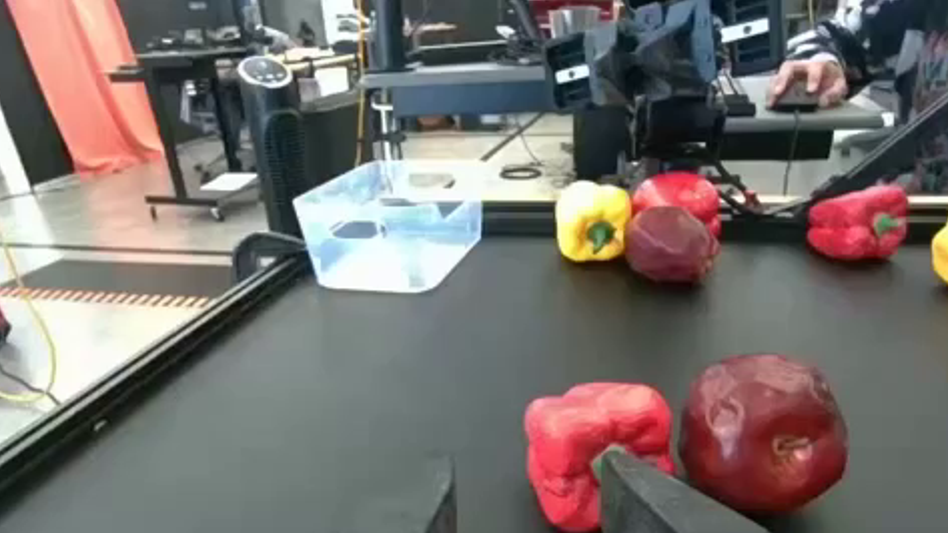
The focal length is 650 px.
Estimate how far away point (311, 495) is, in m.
0.351
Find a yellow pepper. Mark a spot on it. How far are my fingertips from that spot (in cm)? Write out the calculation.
Where the fingertips would meet: pixel (530, 477), depth ≈ 11.0 cm
Yellow pepper: pixel (592, 221), depth ≈ 60.8 cm
Ahead = object depth − fingertip depth = 60.8 − 11.0 = 49.8 cm
Right of the fingertips ≈ 10.4 cm
Down from the fingertips ≈ -15.3 cm
Straight-line distance = √(ahead² + right² + down²) = √(49.8² + 10.4² + (-15.3)²) = 53.1 cm
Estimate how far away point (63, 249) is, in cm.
367.7
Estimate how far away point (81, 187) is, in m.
5.035
